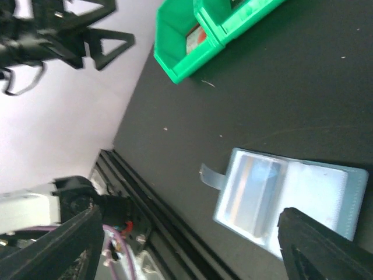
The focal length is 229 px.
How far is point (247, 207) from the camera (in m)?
0.268
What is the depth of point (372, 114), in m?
0.210
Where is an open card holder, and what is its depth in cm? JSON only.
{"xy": [323, 193], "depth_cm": 20.8}
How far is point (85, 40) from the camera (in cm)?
34.9
